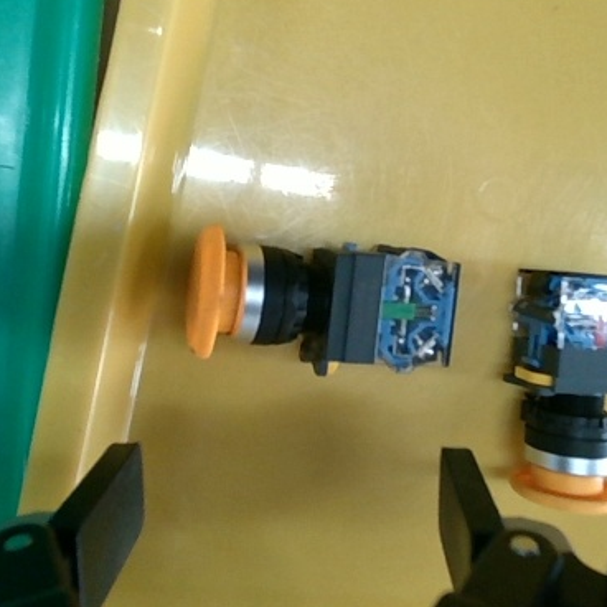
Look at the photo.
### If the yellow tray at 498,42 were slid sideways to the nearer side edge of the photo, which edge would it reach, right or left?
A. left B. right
B

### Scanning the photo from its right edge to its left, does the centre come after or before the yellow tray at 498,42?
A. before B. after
B

